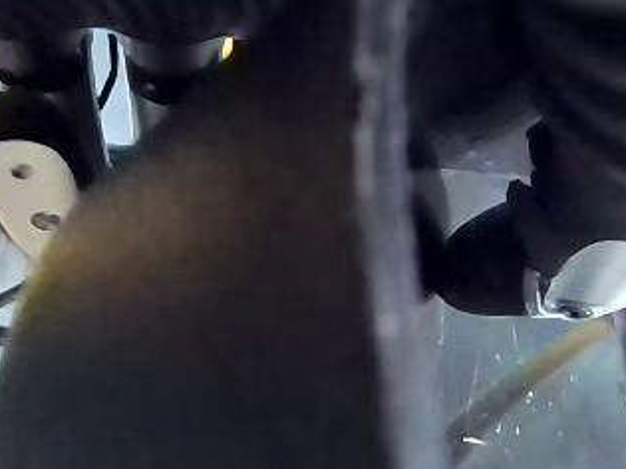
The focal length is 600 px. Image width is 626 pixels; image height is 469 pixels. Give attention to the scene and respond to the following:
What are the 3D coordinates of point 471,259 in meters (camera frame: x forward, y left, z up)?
(0.106, -0.028, -0.005)

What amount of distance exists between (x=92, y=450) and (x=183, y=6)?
53 millimetres

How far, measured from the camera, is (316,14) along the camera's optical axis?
0.067 meters

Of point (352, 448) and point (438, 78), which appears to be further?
point (438, 78)

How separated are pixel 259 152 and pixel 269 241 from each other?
11 mm

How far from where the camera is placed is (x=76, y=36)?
0.090 meters

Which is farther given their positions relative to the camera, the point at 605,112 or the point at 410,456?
the point at 605,112

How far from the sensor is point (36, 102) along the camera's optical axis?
4.01 inches

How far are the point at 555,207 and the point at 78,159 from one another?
7.8cm

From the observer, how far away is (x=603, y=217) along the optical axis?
8.4 cm

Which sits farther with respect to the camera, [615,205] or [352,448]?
[615,205]

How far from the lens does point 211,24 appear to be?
0.254 ft

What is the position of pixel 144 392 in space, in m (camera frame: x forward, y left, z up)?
(0.065, 0.019, -0.017)

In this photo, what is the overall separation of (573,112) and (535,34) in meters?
0.011

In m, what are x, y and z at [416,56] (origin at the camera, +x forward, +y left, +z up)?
(0.075, -0.012, 0.020)

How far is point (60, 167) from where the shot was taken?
0.348ft

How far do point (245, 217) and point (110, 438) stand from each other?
0.029 m

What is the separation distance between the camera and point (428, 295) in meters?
0.108

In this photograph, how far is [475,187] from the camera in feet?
0.474

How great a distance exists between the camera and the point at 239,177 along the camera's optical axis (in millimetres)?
68
